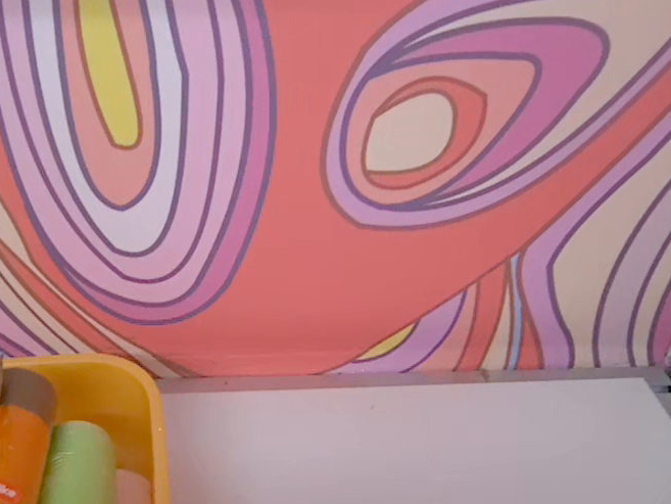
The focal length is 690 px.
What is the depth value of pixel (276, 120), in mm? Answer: ~480 mm
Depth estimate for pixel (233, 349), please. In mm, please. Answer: ~557 mm
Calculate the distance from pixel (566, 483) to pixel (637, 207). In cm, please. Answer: ~19.2 cm
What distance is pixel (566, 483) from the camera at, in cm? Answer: ~49.5 cm
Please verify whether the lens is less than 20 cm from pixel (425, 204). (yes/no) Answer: No
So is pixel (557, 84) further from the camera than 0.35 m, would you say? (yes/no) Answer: Yes
